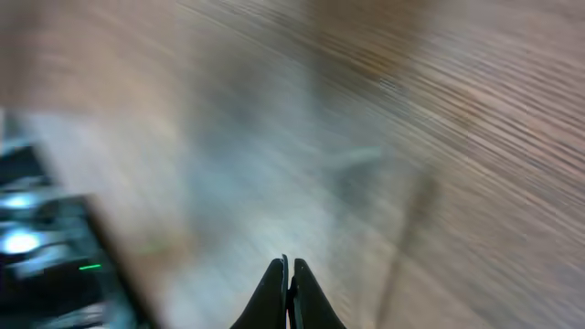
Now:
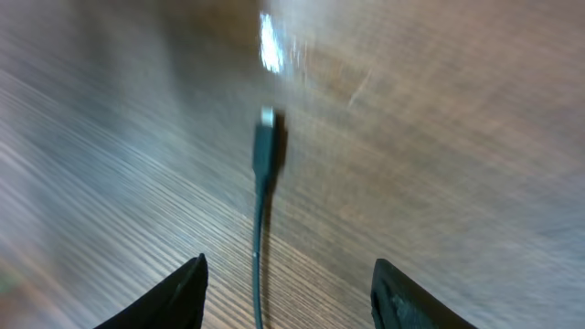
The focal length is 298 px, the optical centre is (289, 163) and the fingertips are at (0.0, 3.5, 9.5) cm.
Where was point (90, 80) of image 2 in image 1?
[245, 98]
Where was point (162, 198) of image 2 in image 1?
[288, 196]
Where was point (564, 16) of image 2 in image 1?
out of view
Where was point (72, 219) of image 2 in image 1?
[211, 205]
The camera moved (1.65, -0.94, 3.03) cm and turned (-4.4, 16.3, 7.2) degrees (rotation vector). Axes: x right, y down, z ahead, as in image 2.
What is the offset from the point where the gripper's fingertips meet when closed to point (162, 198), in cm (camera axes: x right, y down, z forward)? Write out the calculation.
In image 1: (288, 196)
Lens distortion: small
Corrected for the turn = (288, 196) rotated by (4.4, -16.3, -7.2) degrees = (204, 179)
Disparity in x = 204 - 162 = 42 px
Pixels from centre = 204 - 289 = -85 px
Depth = (focal length * move right - pixels from centre * move ahead) / disparity = (298 * 1.65 - (-85) * 3.03) / 42 = (491.7 - (-257.55)) / 42 = 749.25 / 42 = 17.8 cm
Right of the camera = (x - centre x) * depth / focal length = (162 - 289) * 17.8 / 298 = -7.6 cm
Down from the camera = (y - centre y) * depth / focal length = (198 - 163) * 17.8 / 298 = 2.1 cm
Offset = (right, down, depth) - fingertips = (-7.6, 2.1, 17.8) - (0.0, 3.5, 9.5) = (-7.6, -1.4, 8.3) cm
Between the fingers? no
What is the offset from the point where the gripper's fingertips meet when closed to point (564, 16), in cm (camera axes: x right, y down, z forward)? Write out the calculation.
In image 1: out of view, so can't triangulate
Depth ~ 10.2 cm
Right of the camera = (x - centre x) * depth / focal length = (564 - 289) * 10.2 / 298 = 9.4 cm
Down from the camera = (y - centre y) * depth / focal length = (16 - 163) * 10.2 / 298 = -5.0 cm
Offset = (right, down, depth) - fingertips = (9.4, -5.0, 10.2) - (0.0, 3.5, 9.5) = (9.4, -8.5, 0.7) cm
Between the fingers? no
